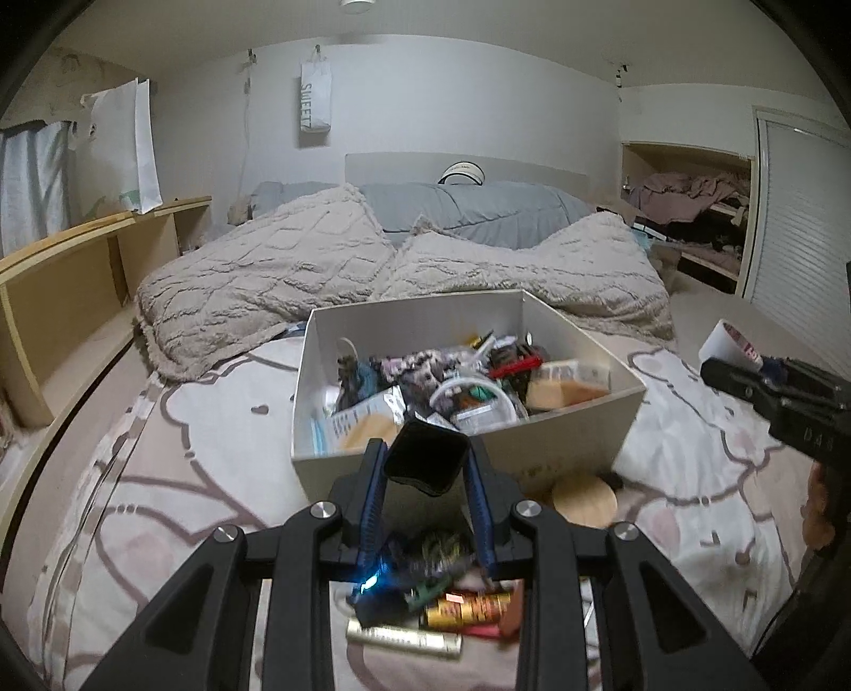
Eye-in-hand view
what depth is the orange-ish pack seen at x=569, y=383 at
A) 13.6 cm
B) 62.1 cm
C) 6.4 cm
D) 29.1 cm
D
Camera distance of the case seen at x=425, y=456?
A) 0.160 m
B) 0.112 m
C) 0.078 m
B
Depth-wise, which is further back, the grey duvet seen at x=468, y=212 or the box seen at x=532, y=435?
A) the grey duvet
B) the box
A
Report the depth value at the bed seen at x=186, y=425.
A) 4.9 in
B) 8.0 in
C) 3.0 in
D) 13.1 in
D
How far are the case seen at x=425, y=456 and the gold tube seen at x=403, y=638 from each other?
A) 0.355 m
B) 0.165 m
B
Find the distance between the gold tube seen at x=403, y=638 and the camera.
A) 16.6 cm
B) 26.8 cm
A
